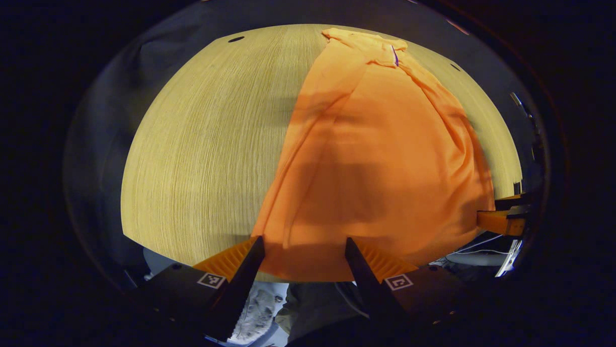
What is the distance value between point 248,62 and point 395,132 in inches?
12.28

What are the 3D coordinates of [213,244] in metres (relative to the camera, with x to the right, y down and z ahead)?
(-0.107, 0.091, 0.143)

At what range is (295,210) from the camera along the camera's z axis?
151mm

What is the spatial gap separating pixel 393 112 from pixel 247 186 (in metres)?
0.214

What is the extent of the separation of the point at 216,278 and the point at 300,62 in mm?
344

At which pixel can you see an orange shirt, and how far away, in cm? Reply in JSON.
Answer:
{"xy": [382, 157], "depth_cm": 16.5}

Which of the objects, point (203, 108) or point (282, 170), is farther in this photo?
point (203, 108)

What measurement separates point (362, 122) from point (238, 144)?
152 millimetres

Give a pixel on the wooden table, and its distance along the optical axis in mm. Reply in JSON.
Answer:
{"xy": [200, 142], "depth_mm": 184}

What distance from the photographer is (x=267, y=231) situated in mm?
145

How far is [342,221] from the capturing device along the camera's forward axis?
0.147 m

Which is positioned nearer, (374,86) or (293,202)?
(293,202)

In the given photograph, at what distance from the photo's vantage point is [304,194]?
155 mm

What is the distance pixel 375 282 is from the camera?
73 millimetres

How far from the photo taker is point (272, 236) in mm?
144

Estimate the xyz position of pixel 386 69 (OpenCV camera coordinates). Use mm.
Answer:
(146, -221, 214)

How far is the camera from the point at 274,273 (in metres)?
0.134

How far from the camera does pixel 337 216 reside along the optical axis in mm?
148
